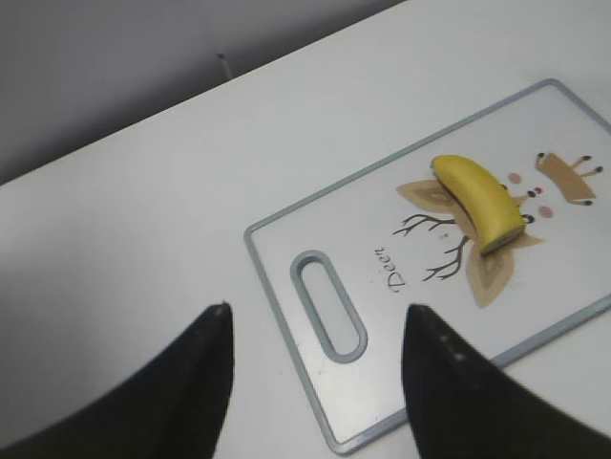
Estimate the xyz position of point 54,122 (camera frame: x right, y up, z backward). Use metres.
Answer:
(-0.306, 0.111, -0.570)

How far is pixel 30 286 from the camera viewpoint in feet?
1.622

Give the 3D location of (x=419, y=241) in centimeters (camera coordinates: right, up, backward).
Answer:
(10.2, -2.4, -43.1)

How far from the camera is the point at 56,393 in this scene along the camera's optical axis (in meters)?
0.429

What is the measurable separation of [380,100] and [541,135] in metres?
0.171

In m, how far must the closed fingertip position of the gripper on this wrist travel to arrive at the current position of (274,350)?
0.305

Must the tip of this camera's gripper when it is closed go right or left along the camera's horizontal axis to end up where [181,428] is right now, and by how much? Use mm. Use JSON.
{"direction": "left", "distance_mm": 24}

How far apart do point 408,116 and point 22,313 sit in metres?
0.452

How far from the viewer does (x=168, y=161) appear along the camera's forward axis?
0.549 m

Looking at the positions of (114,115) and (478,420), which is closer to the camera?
(478,420)

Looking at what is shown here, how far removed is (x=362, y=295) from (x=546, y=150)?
23.0 centimetres

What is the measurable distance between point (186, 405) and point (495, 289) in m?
0.362

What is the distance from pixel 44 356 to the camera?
0.451 metres

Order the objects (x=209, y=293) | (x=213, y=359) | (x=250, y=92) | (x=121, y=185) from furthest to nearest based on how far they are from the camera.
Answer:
(x=250, y=92) > (x=121, y=185) > (x=209, y=293) > (x=213, y=359)

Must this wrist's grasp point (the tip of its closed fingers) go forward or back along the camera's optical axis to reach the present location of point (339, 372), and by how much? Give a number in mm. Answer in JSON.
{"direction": "forward", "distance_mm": 265}

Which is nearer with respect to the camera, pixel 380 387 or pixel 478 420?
pixel 478 420

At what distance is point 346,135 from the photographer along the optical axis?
0.519m

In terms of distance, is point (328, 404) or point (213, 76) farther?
point (213, 76)

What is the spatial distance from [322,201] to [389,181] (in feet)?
0.233

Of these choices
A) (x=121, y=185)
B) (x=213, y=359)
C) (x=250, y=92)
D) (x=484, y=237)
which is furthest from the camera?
(x=250, y=92)

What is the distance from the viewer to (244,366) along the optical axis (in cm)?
40.9

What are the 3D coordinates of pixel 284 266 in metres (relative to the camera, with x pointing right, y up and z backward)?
(-0.024, -0.048, -0.444)

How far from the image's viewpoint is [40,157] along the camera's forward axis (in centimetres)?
59.7

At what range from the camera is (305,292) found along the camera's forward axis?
0.427 meters

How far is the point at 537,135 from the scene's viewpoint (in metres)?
0.467

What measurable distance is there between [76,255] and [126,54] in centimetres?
23.3

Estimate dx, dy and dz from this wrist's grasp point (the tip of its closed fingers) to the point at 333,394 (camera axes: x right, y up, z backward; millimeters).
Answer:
(18, -111, -257)
